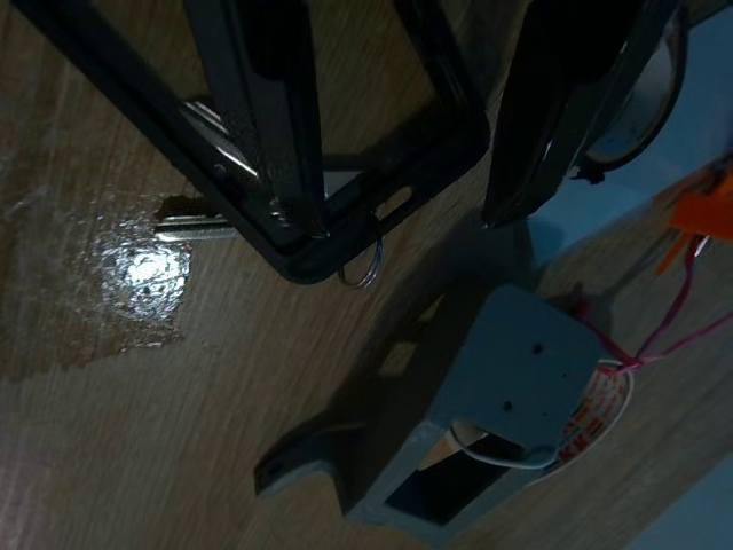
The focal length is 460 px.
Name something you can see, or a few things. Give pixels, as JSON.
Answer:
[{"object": "thin wire ring", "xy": [363, 274]}]

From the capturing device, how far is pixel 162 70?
0.091 m

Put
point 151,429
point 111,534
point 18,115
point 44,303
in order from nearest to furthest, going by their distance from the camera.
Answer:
point 18,115 < point 44,303 < point 151,429 < point 111,534

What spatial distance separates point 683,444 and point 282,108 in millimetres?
403

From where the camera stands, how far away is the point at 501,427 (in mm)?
134

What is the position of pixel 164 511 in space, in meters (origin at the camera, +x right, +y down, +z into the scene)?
(-0.076, 0.085, 0.166)

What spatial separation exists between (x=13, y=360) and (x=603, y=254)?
0.194 m

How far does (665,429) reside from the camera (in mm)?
308

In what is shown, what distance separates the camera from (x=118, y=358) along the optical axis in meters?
0.124

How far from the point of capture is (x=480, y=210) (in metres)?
0.142

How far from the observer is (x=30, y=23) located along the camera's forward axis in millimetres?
80

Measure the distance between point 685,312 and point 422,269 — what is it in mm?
160

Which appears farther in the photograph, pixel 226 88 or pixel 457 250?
pixel 457 250

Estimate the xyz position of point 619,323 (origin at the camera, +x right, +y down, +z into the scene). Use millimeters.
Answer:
(116, 18, 207)

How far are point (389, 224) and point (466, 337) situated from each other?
39 mm

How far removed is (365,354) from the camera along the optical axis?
0.159 meters

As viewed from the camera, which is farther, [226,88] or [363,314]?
[363,314]

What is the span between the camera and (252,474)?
173mm
